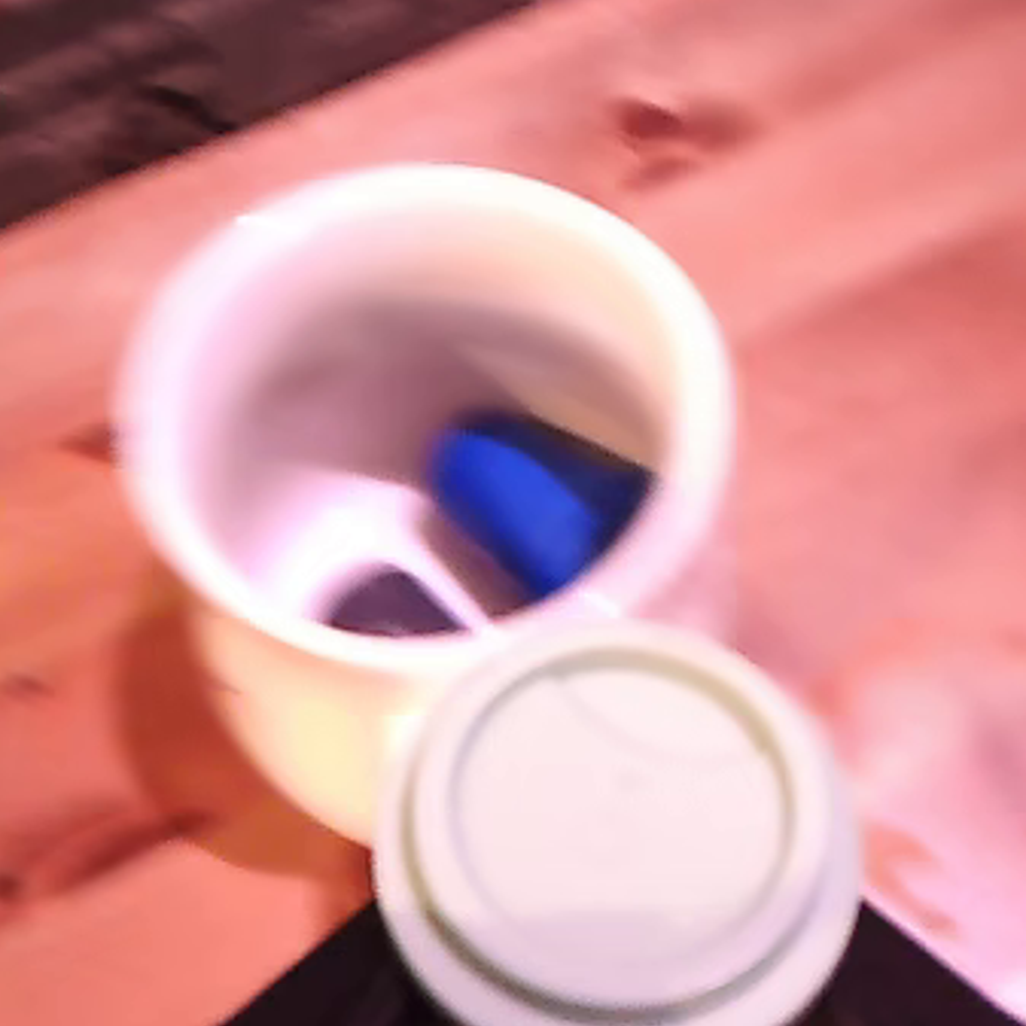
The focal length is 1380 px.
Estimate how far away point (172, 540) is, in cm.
18.6
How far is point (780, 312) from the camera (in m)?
0.311
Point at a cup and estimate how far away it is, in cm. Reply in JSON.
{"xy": [382, 302], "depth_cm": 22.9}
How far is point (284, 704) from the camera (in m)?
0.209
